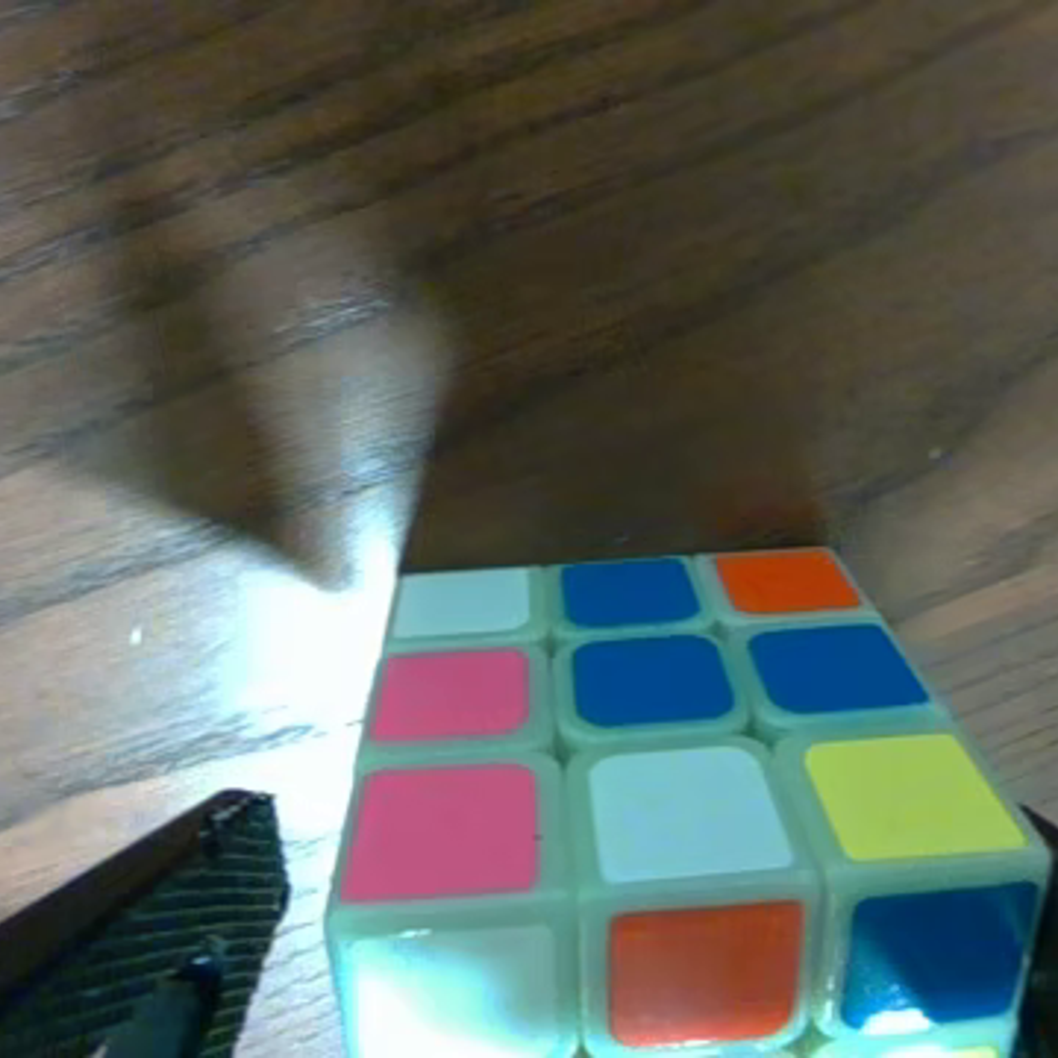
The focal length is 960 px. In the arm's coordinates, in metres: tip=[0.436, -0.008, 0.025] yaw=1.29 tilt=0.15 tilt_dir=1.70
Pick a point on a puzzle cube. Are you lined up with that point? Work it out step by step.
Puzzle cube: at (697, 880)
Spot straight below the gripper: (612, 875)
Offset right in the picture ≈ 0.004 m
Offset up in the picture ≈ 0.015 m
Picture right, in the arm's axes = (cos(yaw), sin(yaw)) = (cos(1.29), sin(1.29)) = (0.277, 0.961)
Picture up, in the arm's axes = (-sin(yaw), cos(yaw)) = (-0.961, 0.277)
Move = offset right × picture right + offset up × picture up = 0.004 × (0.277, 0.961) + 0.015 × (-0.961, 0.277) = (-0.013, 0.008) m
Target = tip + move = (0.436, -0.008) + (-0.013, 0.008) = (0.423, 0.000) m
Length of the move = √((-0.013)² + 0.008²) = 0.015 m
Lined up (within 0.02 m)? 0.015 < 0.02, so yes
